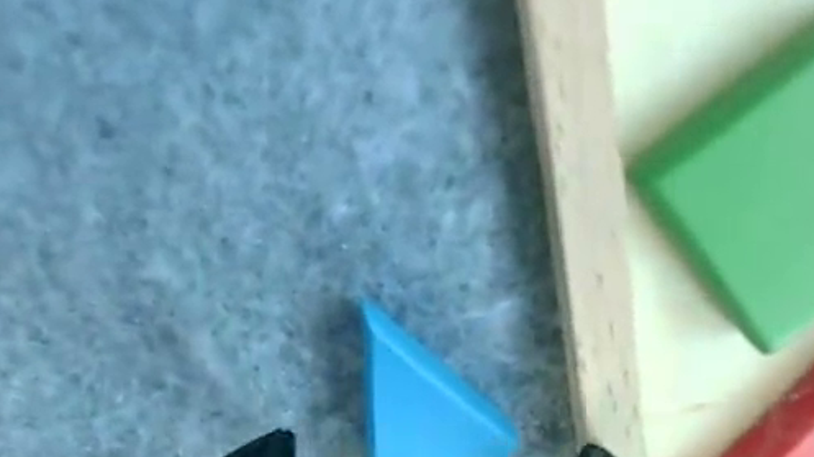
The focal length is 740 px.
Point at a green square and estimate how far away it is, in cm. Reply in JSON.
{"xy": [744, 182], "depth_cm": 9.7}
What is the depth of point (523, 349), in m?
0.118
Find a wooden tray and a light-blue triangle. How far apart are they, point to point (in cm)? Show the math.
Wooden tray: pixel (642, 12), depth ≈ 9.5 cm
Light-blue triangle: pixel (439, 438), depth ≈ 11.3 cm
Gap in the image plane ≈ 6.2 cm
Depth gap = 11.3 - 9.5 = 1.8 cm
Total distance = sqrt(gap in the image plane^2 + depth gap^2) = sqrt(6.2^2 + 1.8^2) = 6.5 cm
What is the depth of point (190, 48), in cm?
9.9
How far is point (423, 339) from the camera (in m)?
0.117
